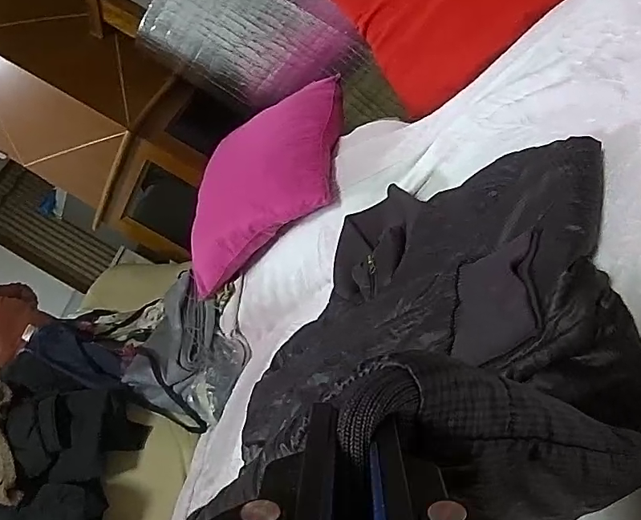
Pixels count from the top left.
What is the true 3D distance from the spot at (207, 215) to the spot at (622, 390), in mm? around 827 mm
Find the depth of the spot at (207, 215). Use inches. around 37.4 in
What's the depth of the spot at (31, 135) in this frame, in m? around 1.156 m
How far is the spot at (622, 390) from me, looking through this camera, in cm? around 24.1 cm
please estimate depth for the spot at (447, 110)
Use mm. around 709 mm
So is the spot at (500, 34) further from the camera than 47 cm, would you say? yes
